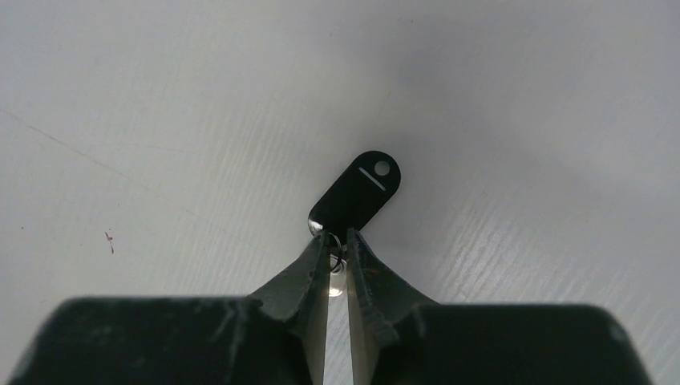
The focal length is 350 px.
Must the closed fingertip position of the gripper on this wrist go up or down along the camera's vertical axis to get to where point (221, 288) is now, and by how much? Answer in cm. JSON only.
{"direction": "down", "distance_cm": 2.8}

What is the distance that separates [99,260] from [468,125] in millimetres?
197

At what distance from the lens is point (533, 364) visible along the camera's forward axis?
29 mm

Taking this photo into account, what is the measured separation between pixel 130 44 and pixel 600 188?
214mm

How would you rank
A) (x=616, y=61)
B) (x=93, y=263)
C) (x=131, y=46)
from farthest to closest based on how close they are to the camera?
1. (x=93, y=263)
2. (x=131, y=46)
3. (x=616, y=61)

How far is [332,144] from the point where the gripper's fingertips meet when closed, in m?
0.040

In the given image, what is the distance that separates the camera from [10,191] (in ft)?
0.626

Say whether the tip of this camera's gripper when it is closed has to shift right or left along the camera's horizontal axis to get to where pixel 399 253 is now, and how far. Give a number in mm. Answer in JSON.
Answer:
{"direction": "right", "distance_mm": 27}

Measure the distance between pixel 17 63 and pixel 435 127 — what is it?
0.213 m

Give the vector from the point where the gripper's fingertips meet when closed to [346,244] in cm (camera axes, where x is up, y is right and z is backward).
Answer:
(-0.2, 0.4, 0.9)

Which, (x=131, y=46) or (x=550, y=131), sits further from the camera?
(x=131, y=46)

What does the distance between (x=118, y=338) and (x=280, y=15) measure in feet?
0.481

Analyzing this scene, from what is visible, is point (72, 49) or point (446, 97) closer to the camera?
point (446, 97)

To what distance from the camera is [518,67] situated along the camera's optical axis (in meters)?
0.131

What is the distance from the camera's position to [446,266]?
0.485 ft

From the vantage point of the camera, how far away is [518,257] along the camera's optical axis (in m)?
0.141

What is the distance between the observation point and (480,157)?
13.9 cm

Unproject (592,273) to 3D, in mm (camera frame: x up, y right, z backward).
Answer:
(-31, 100, -136)

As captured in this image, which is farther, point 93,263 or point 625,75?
point 93,263

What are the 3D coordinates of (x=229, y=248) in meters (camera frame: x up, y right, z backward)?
(-0.025, -0.054, -0.168)

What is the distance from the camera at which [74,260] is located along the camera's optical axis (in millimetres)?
188

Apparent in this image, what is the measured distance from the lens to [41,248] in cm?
19.2

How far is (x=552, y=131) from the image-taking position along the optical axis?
0.433 feet

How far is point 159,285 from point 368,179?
0.123m

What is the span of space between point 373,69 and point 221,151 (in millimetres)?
78

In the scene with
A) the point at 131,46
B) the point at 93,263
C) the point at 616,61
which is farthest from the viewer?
the point at 93,263

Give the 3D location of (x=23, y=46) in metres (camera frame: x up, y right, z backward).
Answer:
(0.076, -0.162, -0.176)
